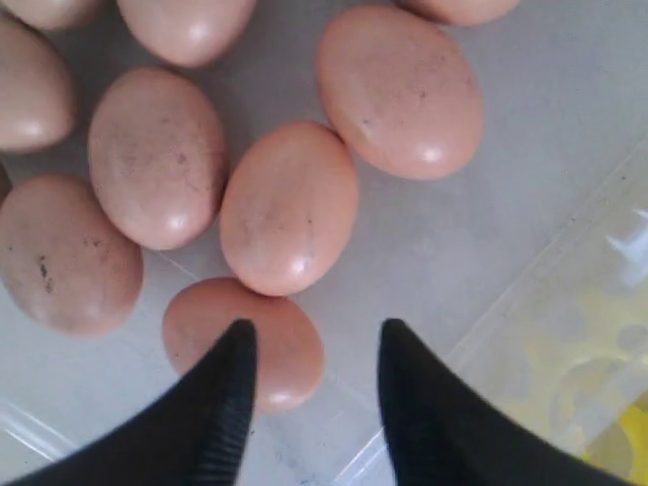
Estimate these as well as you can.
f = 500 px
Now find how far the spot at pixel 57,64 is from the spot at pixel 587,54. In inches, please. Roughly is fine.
Estimated: 7 inches.

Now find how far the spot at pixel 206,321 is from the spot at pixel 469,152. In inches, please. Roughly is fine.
Estimated: 4 inches.

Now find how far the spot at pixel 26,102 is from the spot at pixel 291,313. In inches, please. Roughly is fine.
Estimated: 4 inches.

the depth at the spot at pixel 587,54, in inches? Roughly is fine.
It's roughly 7 inches from the lens.

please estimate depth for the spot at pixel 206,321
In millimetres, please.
Close to 153 millimetres.

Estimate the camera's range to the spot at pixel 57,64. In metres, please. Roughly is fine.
Looks like 0.16 metres.

